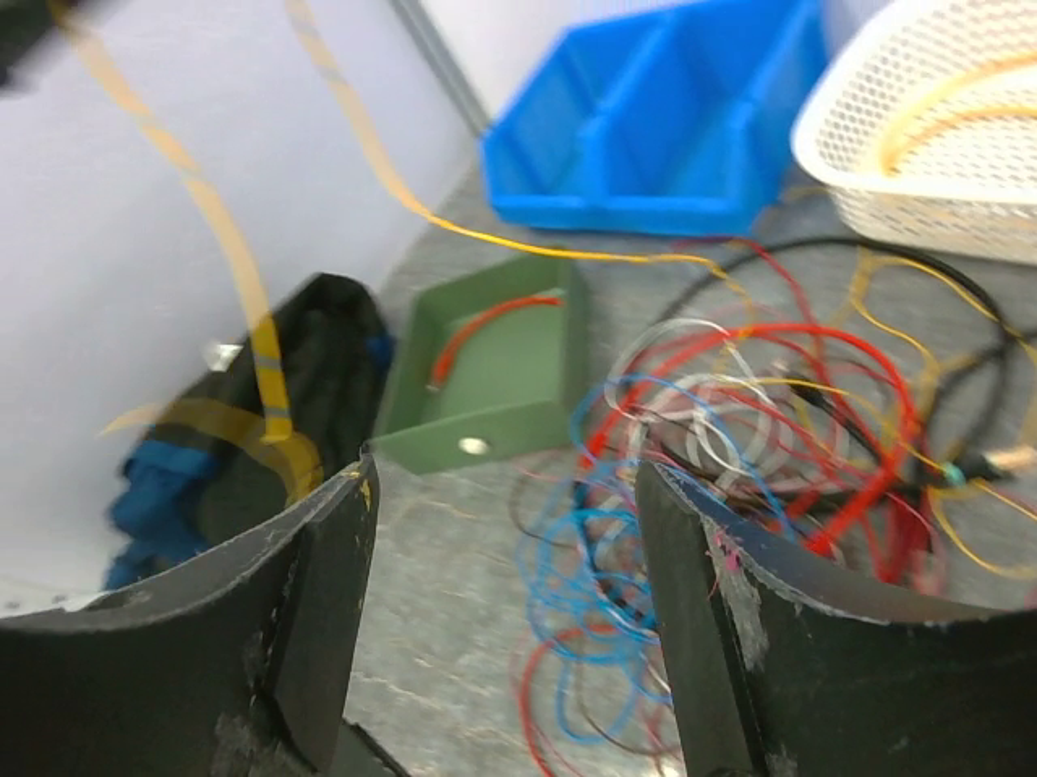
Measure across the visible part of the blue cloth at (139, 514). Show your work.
Real size ≈ 7.4 cm
Edge pixels: (110, 512), (191, 520)
Apparent size = √((191 - 110)² + (520 - 512)²) = 81 px
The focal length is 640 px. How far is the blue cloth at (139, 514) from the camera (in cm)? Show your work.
Depth = focal length × real size / apparent size = 640 × 7.4 / 81 = 58.5 cm
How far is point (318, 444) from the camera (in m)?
0.630
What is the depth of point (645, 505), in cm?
14.0
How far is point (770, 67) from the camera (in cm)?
51.7
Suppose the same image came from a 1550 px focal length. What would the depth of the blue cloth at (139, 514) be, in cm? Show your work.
Depth = focal length × real size / apparent size = 1550 × 7.4 / 81 = 141.6 cm
